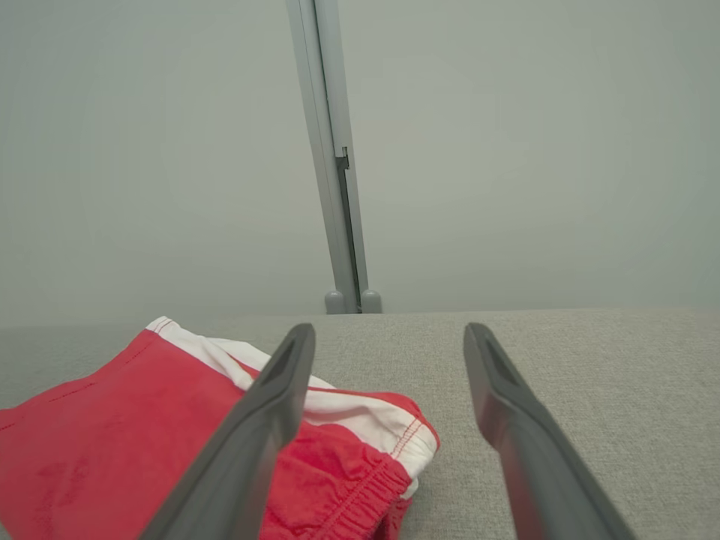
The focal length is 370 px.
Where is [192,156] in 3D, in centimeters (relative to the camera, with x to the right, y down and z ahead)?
(-29.2, -19.7, 67.7)

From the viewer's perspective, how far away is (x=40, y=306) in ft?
2.855

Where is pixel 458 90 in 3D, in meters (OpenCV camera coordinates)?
(0.148, -0.269, 0.565)

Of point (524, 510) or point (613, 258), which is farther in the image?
point (613, 258)

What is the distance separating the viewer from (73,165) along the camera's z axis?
71.8 cm

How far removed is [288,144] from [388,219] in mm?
208

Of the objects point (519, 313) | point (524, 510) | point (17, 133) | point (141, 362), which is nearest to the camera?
point (524, 510)

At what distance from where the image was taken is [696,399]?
9.08 inches

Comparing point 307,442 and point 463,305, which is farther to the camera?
point 463,305

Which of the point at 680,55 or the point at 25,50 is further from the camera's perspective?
the point at 25,50

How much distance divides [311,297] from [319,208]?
0.599ft

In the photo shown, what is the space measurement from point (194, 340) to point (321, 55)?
0.479m

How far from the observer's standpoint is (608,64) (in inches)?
20.33

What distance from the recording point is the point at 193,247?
2.453 feet

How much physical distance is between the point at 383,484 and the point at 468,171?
55.1cm

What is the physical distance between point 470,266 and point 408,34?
377 millimetres

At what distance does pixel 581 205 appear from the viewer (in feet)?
1.953

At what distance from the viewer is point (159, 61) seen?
24.55 inches

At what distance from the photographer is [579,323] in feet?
1.113

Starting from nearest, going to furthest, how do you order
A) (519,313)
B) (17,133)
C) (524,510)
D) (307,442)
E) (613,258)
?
(524,510) → (307,442) → (519,313) → (613,258) → (17,133)

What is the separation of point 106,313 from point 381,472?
2.975 feet

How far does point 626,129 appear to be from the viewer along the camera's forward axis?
1.779 feet

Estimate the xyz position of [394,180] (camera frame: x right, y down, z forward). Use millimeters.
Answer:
(57, -151, 635)
